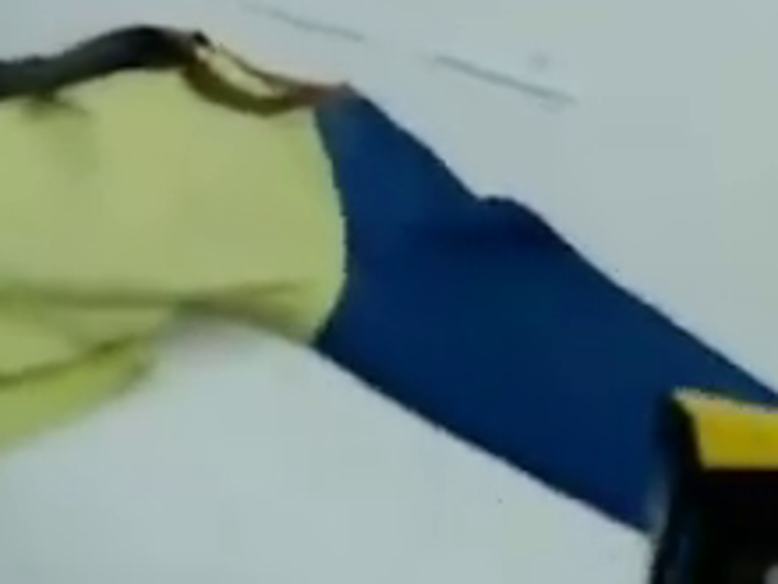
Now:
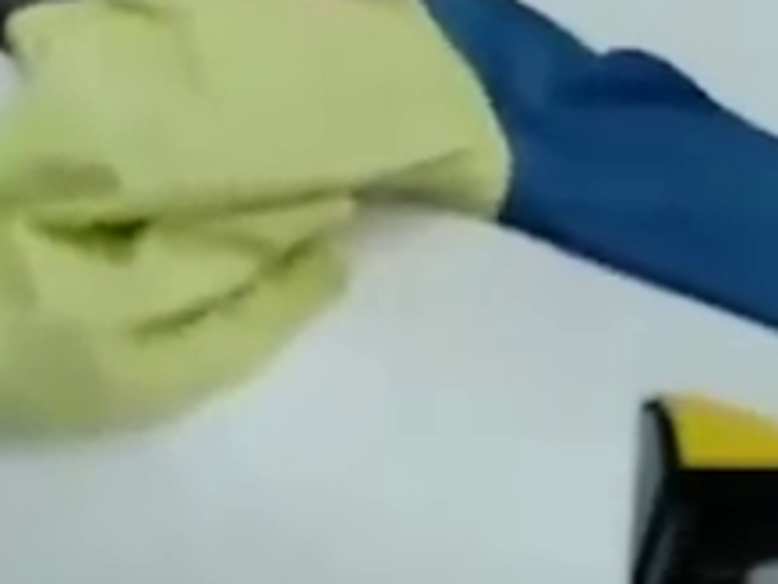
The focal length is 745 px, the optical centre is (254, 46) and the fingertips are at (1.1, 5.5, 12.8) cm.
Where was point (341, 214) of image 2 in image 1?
[158, 321]
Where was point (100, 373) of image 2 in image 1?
out of view
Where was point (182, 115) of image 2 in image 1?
[55, 208]
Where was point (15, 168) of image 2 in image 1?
out of view
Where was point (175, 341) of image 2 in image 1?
out of view
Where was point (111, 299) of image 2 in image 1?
out of view
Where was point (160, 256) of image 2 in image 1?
out of view
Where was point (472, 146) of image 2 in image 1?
[308, 276]
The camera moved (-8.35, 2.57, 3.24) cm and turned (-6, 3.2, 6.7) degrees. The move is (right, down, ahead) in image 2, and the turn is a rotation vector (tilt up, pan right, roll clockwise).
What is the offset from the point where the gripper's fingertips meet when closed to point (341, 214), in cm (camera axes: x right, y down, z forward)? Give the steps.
Same point in image 1: (158, 321)
Lens distortion: large, but it mostly cancels out here
Corrected for the turn = (158, 321) rotated by (6, -3.2, -6.7) degrees = (147, 249)
Shift in x = 147 - 341 = -194 px
Pixels from centre = 147 - 254 = -107 px
Depth = (focal length * move right - pixels from centre * move ahead) / shift = (745 * (-8.35) - (-107) * 3.24) / (-194) = (-6220.75 - (-346.68)) / (-194) = -5874.07 / (-194) = 30.3 cm
Right of the camera ~ 3.6 cm
Down from the camera ~ 7.0 cm
Offset = (right, down, depth) - fingertips = (3.6, 7.0, 30.3) - (1.1, 5.5, 12.8) = (2.5, 1.5, 17.5) cm
Would the fingertips close on that exact spot? no
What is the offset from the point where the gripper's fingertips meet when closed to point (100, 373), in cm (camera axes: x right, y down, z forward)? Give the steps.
Same point in image 1: out of view, so can't triangulate
Depth ~ 23.5 cm
Right of the camera ~ -5.3 cm
Down from the camera ~ 11.2 cm
Offset = (right, down, depth) - fingertips = (-5.3, 11.2, 23.5) - (1.1, 5.5, 12.8) = (-6.4, 5.7, 10.7) cm
Would the fingertips close on that exact spot? no
